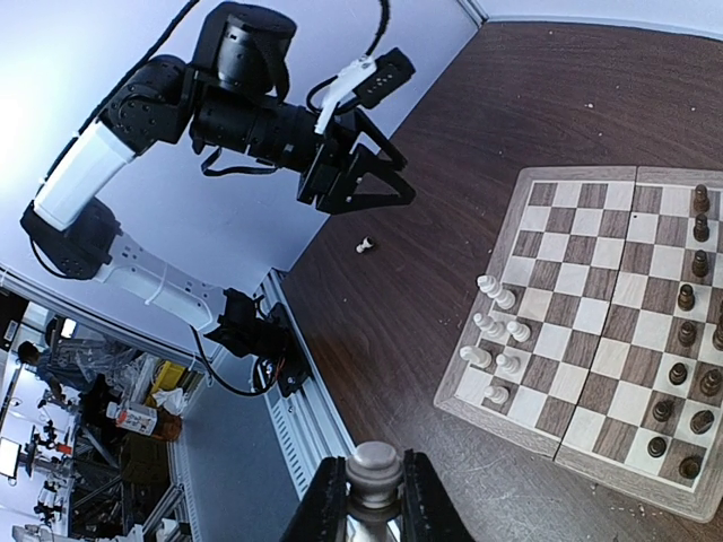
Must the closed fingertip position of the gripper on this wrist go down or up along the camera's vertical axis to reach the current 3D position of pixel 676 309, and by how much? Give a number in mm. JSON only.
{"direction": "up", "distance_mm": 21}

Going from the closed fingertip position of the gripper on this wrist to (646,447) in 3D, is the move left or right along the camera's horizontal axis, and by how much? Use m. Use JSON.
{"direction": "right", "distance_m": 0.208}

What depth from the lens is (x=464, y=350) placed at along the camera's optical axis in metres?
0.331

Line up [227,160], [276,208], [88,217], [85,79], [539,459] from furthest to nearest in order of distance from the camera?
[276,208] > [227,160] > [85,79] > [88,217] > [539,459]

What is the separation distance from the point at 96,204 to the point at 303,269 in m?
0.401

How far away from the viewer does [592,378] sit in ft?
0.883

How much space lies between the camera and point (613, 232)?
0.305 meters

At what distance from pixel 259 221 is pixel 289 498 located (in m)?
0.521

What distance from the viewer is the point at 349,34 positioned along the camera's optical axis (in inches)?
25.19

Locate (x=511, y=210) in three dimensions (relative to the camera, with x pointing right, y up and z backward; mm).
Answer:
(161, 64, -406)

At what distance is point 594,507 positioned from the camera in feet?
0.771

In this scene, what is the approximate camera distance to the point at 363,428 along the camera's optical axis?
17.81 inches

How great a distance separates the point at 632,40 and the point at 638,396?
478 mm

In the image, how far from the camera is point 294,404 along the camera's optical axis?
567 mm

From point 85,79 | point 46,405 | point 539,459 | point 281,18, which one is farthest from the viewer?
point 46,405

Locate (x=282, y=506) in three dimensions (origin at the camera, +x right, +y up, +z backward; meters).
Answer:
(-0.124, -0.352, -0.482)

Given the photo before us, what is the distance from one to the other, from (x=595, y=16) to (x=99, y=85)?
83.3 cm

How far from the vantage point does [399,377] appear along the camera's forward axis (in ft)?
1.475

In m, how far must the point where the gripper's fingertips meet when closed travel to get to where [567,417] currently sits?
0.251

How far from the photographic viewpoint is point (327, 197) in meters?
0.319

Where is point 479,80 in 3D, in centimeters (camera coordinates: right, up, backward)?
(19.4, 32.3, -58.9)

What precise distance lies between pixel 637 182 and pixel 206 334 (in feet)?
1.935

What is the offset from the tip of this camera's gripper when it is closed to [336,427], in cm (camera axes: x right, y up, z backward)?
(-4.3, -15.9, -39.3)

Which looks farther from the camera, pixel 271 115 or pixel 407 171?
pixel 407 171

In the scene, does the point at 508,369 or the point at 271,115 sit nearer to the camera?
the point at 271,115

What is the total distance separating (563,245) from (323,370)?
14.82 inches

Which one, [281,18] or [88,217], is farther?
[88,217]
